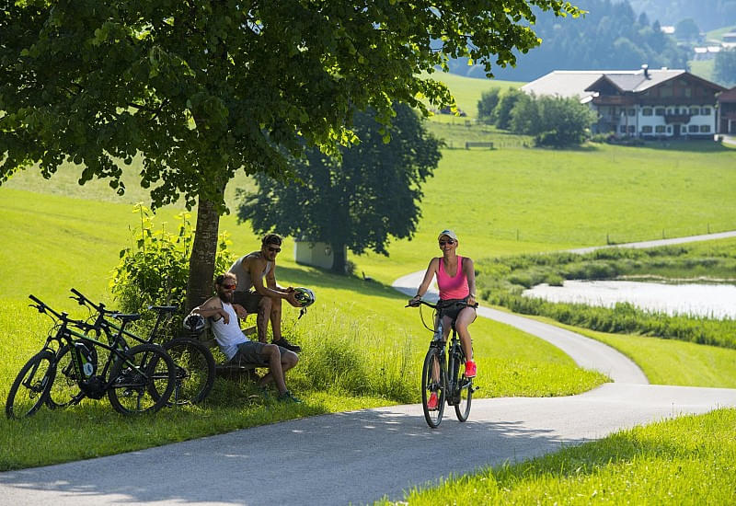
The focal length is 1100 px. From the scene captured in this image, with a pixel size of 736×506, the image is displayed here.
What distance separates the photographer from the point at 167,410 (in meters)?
12.1

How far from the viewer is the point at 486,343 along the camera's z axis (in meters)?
36.6

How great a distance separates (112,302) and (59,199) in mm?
52955

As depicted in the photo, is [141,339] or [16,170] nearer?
[141,339]

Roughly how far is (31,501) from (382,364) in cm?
847

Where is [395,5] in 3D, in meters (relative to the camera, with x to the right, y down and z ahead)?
(0.33, -2.96, 13.19)

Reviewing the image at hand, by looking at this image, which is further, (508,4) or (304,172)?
(304,172)

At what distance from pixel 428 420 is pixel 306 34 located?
459cm

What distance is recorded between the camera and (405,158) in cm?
5475

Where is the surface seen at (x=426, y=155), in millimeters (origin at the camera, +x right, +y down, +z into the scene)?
(2917, -4892, 54938)

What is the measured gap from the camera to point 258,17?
1307 centimetres

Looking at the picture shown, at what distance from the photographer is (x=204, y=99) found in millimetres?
11695

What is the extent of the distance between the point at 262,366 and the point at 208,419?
4.60 feet

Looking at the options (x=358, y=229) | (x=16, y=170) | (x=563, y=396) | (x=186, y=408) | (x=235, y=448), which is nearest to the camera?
(x=235, y=448)

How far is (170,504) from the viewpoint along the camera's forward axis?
26.7ft

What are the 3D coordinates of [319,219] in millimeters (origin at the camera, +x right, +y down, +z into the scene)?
(-2376, -1652, 54125)

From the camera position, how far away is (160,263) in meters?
15.5

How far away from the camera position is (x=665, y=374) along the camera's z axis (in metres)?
32.6

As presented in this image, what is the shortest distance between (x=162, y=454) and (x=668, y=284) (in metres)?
53.5

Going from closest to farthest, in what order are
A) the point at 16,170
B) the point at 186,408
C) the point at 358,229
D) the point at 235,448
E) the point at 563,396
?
the point at 235,448 < the point at 186,408 < the point at 16,170 < the point at 563,396 < the point at 358,229

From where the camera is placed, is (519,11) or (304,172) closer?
(519,11)

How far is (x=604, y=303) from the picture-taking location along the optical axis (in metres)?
50.8

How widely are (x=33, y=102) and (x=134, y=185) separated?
67617mm
